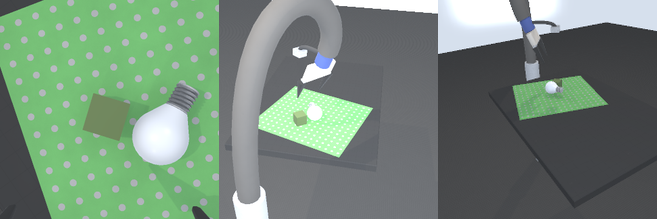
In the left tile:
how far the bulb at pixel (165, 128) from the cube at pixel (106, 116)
6.0 cm.

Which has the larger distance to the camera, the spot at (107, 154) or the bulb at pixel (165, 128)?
The spot at (107, 154).

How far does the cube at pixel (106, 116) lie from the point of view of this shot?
23.1 cm.

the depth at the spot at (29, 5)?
27.6 cm.

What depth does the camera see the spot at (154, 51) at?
27.0 cm.

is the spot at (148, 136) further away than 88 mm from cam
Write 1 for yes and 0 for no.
1

